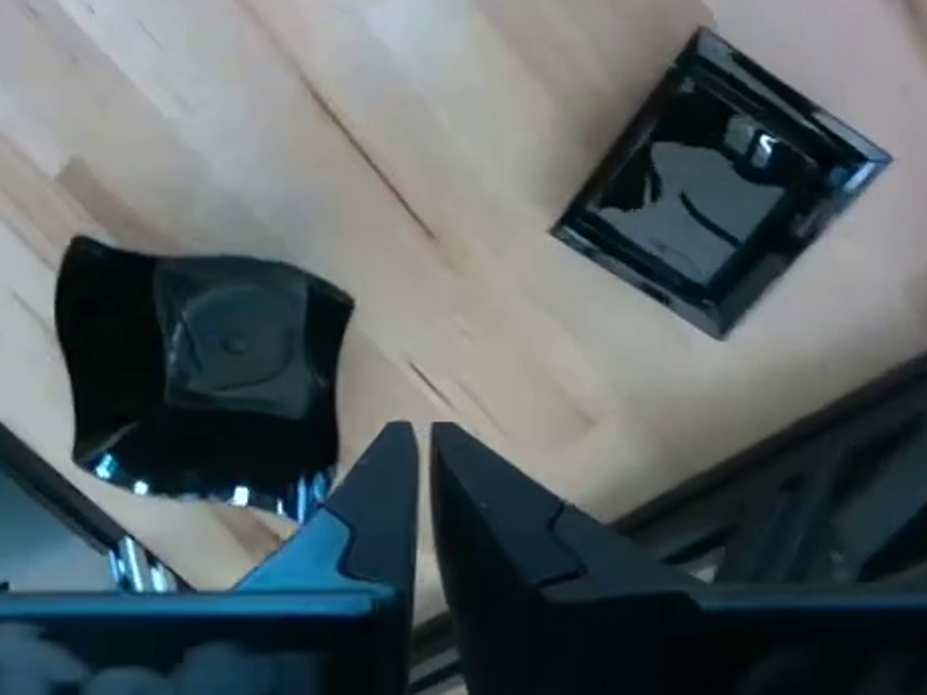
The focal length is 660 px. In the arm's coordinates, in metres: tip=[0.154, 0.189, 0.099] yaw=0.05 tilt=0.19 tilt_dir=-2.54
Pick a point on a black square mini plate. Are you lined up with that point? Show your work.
Black square mini plate: pixel (722, 185)
Where the gripper would land: (463, 255)
Offset right in the image ≈ 0.068 m
Offset up in the image ≈ 0.027 m
Image right, in the arm's axes = (cos(yaw), sin(yaw)) = (cos(0.05), sin(0.05)) = (0.999, 0.050)
Image up, in the arm's axes = (-sin(yaw), cos(yaw)) = (-0.050, 0.999)
Move = offset right × image right + offset up × image up = 0.068 × (0.999, 0.050) + 0.027 × (-0.050, 0.999) = (0.067, 0.030) m
New position = tip + move = (0.154, 0.189) + (0.067, 0.030) = (0.221, 0.219) m
Length of the move = √(0.067² + 0.030²) = 0.073 m
Lined up (within 0.02 m)? 0.073 ≥ 0.02, so no
